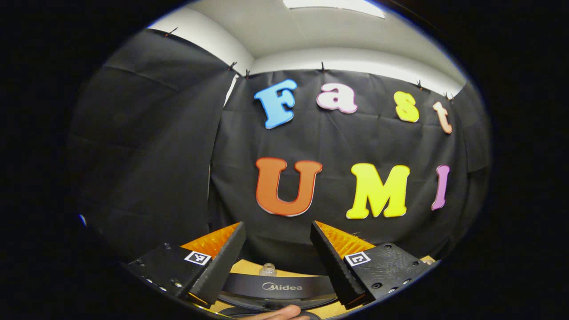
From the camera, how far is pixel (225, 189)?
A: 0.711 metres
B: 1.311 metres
A
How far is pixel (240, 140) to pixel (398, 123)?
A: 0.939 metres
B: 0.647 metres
A
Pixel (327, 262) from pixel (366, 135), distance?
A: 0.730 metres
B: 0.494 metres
A
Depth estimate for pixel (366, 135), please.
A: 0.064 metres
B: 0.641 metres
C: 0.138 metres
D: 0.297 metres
B
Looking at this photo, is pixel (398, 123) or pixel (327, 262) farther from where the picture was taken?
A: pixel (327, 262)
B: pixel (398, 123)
B
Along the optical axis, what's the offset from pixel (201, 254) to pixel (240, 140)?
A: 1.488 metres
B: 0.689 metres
B
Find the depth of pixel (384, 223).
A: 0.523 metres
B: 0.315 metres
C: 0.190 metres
A
